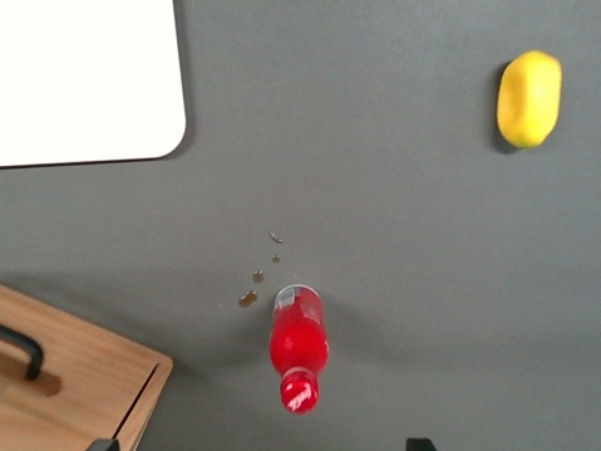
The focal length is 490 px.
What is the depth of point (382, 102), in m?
0.46
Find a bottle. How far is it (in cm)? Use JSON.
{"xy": [297, 344], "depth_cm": 39.8}
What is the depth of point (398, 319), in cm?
53.1
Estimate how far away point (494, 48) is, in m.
0.45
